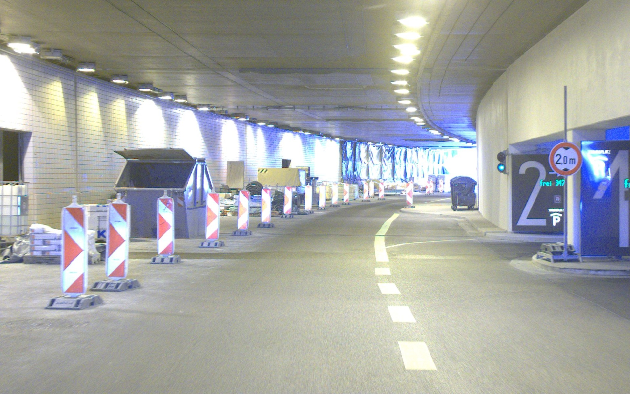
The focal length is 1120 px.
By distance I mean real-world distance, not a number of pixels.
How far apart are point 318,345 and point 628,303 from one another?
5.58 meters

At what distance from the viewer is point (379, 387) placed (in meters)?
8.34

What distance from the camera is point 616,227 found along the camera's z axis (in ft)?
63.9

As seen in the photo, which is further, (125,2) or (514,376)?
(125,2)

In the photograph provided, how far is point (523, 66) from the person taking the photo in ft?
92.6

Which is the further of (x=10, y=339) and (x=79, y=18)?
(x=79, y=18)

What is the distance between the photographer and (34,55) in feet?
85.7

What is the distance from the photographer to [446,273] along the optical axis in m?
18.4

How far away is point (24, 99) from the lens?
25849mm

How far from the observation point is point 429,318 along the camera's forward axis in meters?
12.5

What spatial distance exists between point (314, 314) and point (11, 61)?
14.6 m

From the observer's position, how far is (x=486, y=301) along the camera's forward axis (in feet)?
47.2

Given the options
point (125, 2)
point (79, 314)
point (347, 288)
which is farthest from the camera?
point (125, 2)

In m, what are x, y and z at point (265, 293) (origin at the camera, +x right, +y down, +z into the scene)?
(-0.64, 1.34, 15.11)

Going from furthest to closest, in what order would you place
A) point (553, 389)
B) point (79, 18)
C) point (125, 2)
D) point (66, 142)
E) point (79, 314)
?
1. point (66, 142)
2. point (79, 18)
3. point (125, 2)
4. point (79, 314)
5. point (553, 389)

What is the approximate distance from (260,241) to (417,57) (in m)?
5.62

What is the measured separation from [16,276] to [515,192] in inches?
673

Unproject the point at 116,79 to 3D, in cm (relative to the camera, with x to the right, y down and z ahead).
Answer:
(-596, -343, 3418)

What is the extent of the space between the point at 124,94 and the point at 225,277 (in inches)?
744

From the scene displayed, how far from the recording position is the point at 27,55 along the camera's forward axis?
2594 cm

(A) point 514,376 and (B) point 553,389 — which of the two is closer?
(B) point 553,389

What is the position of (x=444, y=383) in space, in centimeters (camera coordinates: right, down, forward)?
(99, 143, 850)

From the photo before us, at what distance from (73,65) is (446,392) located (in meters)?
23.4
